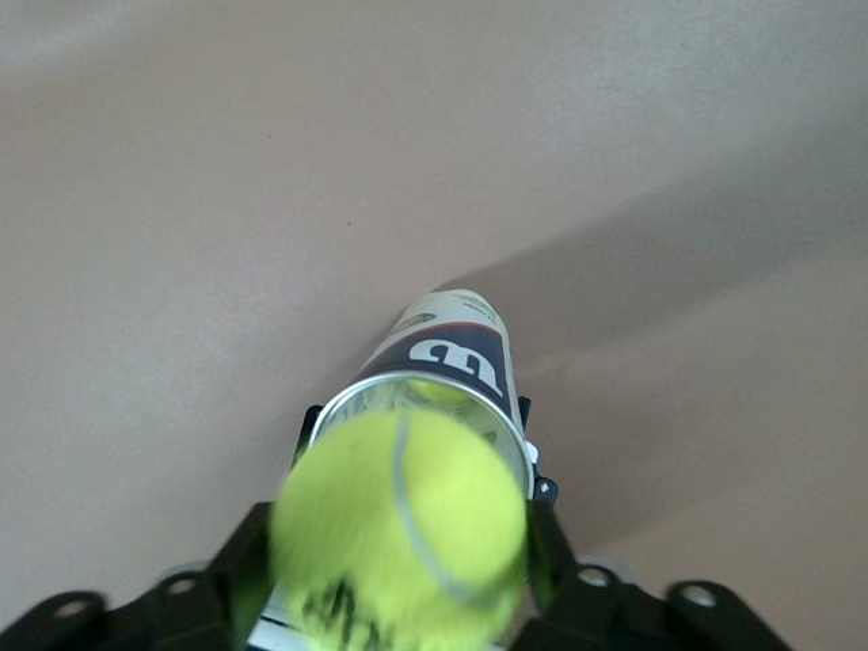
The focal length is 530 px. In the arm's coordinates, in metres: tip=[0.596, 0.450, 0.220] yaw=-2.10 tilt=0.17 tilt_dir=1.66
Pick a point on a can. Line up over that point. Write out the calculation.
Can: pixel (441, 364)
Where the gripper would land: (460, 346)
Error right in the picture: about 0.009 m, ignoring height (the point only appears left of the landing spot because of the viewpoint)
Error up in the picture: about 0.041 m, ignoring height (the point only appears below the landing spot because of the viewpoint)
Picture right, in the arm's axes = (cos(yaw), sin(yaw)) = (cos(-2.10), sin(-2.10)) = (-0.505, -0.863)
Picture up, in the arm's axes = (-sin(yaw), cos(yaw)) = (0.863, -0.505)
Move = error right * picture right + error up * picture up = 0.009 * (-0.505, -0.863) + 0.041 * (0.863, -0.505) = (0.031, -0.028) m
Goal = tip + move = (0.596, 0.450) + (0.031, -0.028) = (0.627, 0.422) m
Length of the move = sqrt(0.031^2 + (-0.028)^2) = 0.042 m
Lined up before moving (within 0.02 m)? 0.042 >= 0.02, so no
